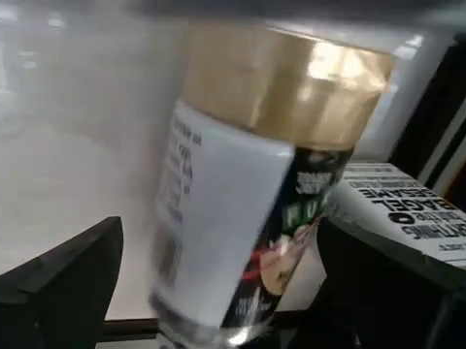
the flat white label located at (x=410, y=215) offset left or right of the fingertips:
right 7.0 cm
the gold-capped spice jar located at (x=250, y=184) lateral position vs fingertips:
right 0.6 cm
the flat white label located at (x=410, y=215) ahead of fingertips along the gripper's axis:
0.8 cm
